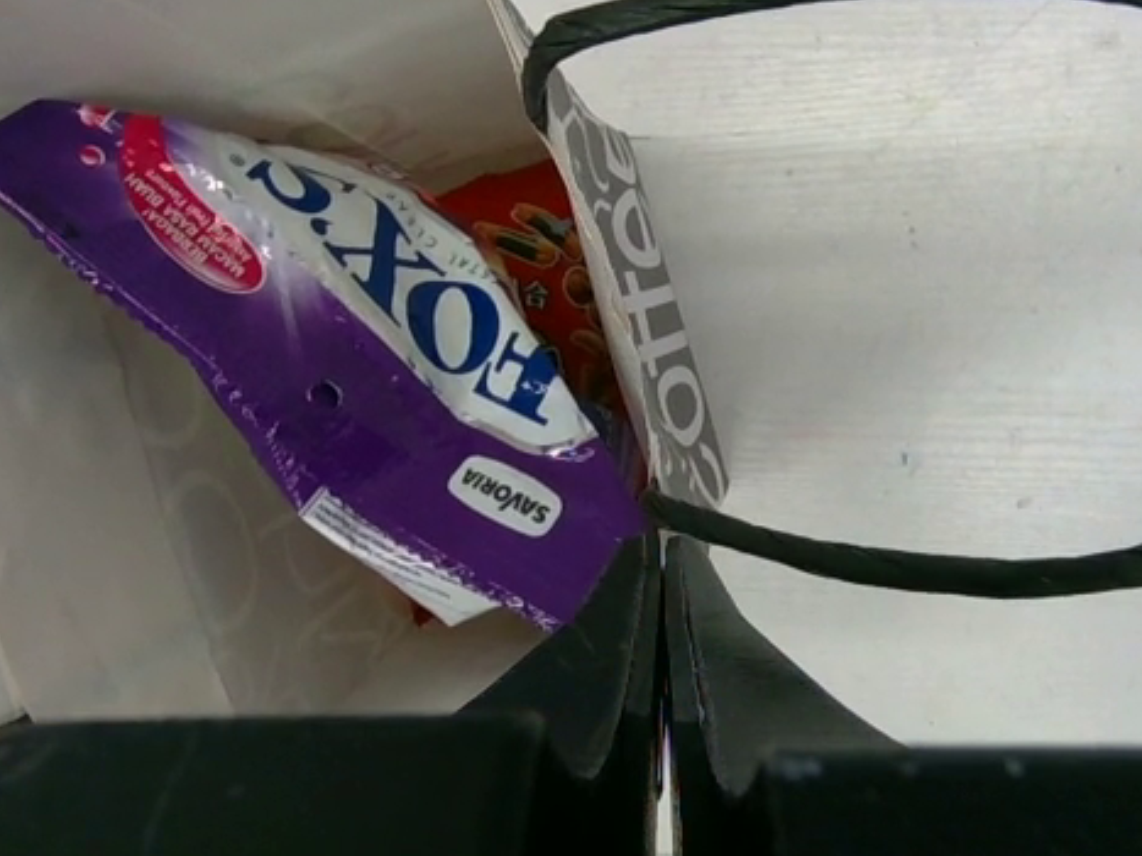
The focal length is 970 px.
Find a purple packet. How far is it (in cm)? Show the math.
Position in the image: (360, 380)
Opposite edges: (229, 417), (434, 211)
Size in pixels = √((434 − 229)² + (417 − 211)²) = 291 px
Real size ≈ 6.0 cm
Distance from the camera = focal length × real size ÷ size in pixels = 970 × 6.0 ÷ 291 = 20.0 cm
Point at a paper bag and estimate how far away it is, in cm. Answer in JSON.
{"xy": [18, 380], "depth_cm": 18.9}
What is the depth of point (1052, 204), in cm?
31.0
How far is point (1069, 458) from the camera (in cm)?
32.7
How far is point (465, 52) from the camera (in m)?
0.197
